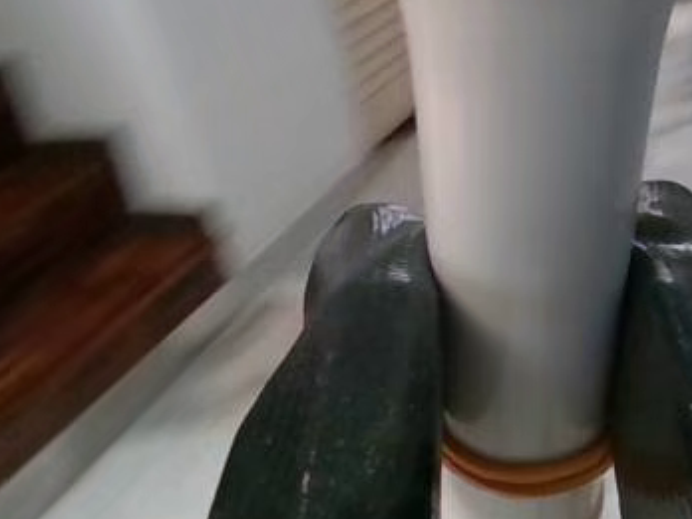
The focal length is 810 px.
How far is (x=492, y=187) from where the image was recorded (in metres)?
0.07

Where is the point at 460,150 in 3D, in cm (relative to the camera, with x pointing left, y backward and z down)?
(-1.0, -6.9, -0.9)

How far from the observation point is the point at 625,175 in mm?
69

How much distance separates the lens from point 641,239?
7.6cm

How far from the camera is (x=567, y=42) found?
0.196 ft

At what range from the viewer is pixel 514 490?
0.306 feet

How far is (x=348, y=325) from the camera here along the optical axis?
0.07 m

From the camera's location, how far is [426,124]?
72mm

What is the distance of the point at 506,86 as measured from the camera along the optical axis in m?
0.06

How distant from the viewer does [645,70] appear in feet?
0.21

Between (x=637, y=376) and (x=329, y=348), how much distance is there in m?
0.03

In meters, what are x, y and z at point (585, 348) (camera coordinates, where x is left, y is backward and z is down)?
(-0.024, -0.080, 0.009)

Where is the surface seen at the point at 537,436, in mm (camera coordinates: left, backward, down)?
(-21, -87, 19)

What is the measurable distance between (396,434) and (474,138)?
0.03 meters
